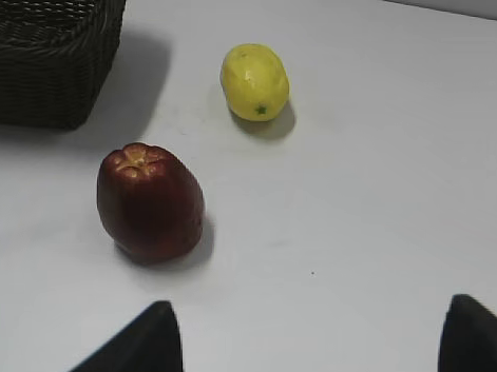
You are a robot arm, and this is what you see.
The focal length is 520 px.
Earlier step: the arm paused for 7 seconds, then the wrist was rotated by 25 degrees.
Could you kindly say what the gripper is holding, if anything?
The gripper isn't holding anything.
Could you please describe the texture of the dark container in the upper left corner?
It has a woven, basket-like texture.
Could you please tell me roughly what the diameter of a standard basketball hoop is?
About 46 cm (18 inches)
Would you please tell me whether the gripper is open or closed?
The gripper is open, with its two fingers spread wide apart.
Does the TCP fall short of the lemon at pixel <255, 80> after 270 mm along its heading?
yes
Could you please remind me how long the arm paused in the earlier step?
7 seconds
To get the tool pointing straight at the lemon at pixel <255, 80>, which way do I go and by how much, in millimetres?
45 mm to the left, then 7 mm up
